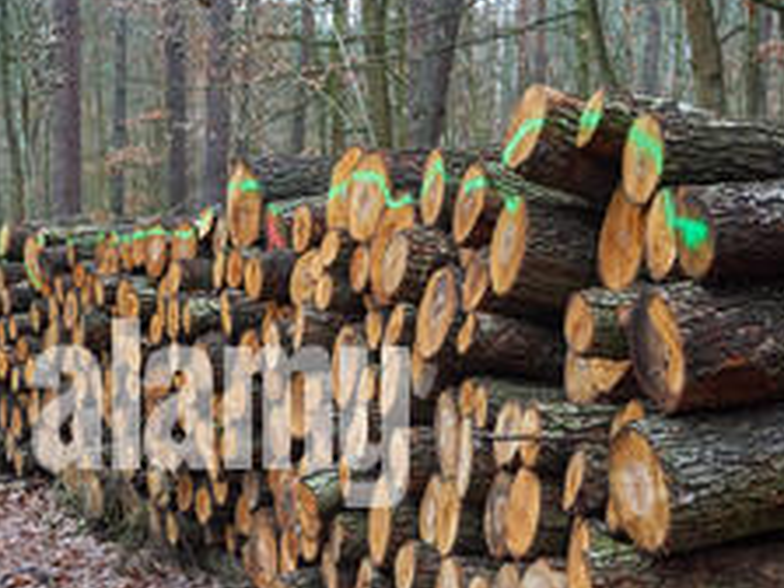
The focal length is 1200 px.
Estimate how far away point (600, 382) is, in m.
4.781
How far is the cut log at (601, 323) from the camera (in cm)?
470.7
